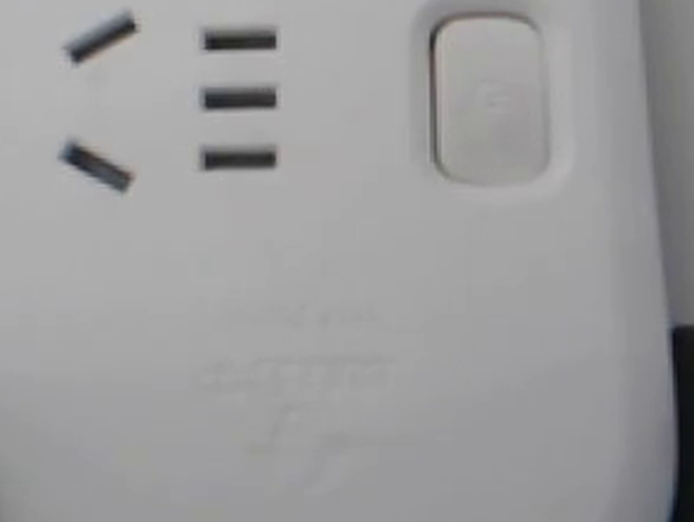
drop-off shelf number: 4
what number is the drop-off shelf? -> the drop-off shelf is number 4.
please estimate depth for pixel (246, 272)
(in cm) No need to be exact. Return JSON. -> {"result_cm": 11}
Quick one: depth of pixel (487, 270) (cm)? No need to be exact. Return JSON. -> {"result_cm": 11}
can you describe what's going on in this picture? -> it's a close-up of a white plastic panel that looks like part of a power strip, with dark socket slots on the left and a rounded button or switch at the upper right. there are some faint raised markings lower down that are too blurry to read. a bit of grey background and a dark patch show along the right edge.
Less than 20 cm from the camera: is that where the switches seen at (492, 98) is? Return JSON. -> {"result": true}
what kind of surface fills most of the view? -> smooth white plastic
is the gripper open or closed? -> can't tell, no clear gripper in view
